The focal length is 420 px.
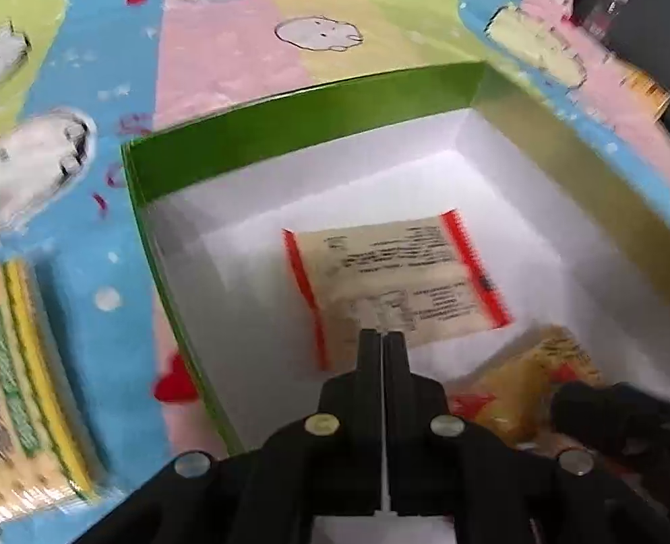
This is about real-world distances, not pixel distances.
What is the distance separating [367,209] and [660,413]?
167 mm

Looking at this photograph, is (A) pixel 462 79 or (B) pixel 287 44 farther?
(B) pixel 287 44

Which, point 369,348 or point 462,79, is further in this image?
point 462,79

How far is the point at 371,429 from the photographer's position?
7.8cm

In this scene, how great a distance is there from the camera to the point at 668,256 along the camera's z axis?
15.6 centimetres

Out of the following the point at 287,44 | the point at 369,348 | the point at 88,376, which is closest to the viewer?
the point at 369,348

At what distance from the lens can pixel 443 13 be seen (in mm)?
430

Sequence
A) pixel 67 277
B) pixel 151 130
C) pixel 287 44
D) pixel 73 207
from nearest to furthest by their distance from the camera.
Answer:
pixel 67 277 → pixel 73 207 → pixel 151 130 → pixel 287 44

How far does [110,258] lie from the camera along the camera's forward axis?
7.15 inches

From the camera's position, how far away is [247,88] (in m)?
0.267

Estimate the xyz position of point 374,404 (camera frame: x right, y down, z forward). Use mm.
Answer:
(8, 29, 86)

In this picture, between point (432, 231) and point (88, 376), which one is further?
point (432, 231)

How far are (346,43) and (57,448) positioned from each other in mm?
359

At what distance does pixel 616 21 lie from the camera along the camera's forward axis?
17.52 inches

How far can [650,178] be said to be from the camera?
329mm

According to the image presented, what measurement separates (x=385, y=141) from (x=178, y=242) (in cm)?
12.0

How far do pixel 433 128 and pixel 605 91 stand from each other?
0.413m

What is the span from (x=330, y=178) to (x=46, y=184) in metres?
0.173

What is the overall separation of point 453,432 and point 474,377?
102 mm

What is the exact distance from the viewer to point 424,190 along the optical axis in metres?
0.229

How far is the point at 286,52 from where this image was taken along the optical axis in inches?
11.95

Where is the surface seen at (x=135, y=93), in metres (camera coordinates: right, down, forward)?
(-0.148, -0.124, 0.253)

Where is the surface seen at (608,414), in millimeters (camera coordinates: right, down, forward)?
(79, 44, 97)
